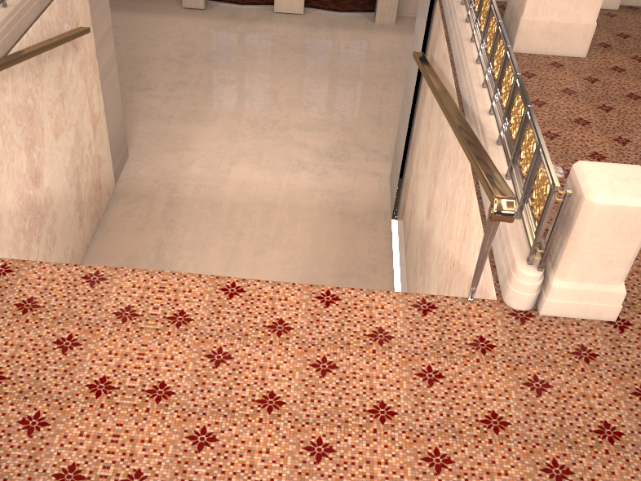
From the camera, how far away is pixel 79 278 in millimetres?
4210

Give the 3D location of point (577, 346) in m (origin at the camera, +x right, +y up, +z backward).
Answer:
(1.44, -0.60, -4.07)

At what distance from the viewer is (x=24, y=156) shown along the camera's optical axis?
22.7ft

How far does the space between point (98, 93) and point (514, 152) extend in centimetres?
606

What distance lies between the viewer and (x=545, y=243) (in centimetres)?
437

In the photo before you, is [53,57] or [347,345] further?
[53,57]

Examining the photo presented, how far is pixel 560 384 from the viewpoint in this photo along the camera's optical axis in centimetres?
383

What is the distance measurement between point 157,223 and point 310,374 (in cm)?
626

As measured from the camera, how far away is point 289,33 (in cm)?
1470

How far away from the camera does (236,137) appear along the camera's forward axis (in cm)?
1145

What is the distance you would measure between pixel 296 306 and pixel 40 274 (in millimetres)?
1543

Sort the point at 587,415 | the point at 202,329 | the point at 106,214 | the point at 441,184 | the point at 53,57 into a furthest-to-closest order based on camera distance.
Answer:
the point at 106,214
the point at 53,57
the point at 441,184
the point at 202,329
the point at 587,415

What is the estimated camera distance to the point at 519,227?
450 centimetres

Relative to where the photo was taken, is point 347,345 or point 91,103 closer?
point 347,345

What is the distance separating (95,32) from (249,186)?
2.88 m

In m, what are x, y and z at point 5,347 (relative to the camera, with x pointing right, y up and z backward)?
(-1.69, -0.57, -3.73)

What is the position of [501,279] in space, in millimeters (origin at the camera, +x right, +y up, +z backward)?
(1097, -239, -4426)

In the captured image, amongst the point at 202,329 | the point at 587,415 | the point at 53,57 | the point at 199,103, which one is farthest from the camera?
the point at 199,103

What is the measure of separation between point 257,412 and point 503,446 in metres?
1.22

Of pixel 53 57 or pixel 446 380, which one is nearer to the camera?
pixel 446 380

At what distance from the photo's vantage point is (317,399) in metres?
3.62

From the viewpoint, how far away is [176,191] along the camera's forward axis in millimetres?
10174

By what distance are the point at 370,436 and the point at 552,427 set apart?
0.93 m
